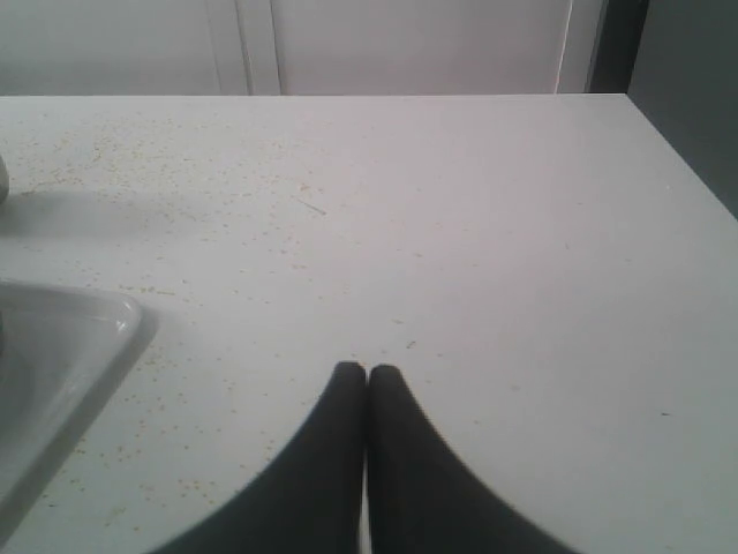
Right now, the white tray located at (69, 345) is 306 mm from the gripper tips.
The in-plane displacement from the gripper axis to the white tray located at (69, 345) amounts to 184 mm to the left and 110 mm down.
